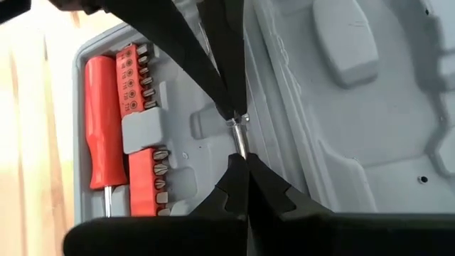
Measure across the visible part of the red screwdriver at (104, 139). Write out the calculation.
True span ≈ 9.6 cm
Edge pixels: (97, 56), (111, 208)
Span in pixels = √((111 - 97)² + (208 - 56)²) = 153 px
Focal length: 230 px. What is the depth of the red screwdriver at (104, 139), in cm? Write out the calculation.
Depth = focal length · true span / span in pixels = 230 · 9.6 / 153 = 14.4 cm
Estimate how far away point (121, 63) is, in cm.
14.8
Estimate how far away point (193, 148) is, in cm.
12.9
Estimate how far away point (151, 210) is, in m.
0.126
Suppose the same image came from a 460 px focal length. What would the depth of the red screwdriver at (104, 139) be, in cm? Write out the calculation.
Depth = focal length · true span / span in pixels = 460 · 9.6 / 153 = 28.9 cm
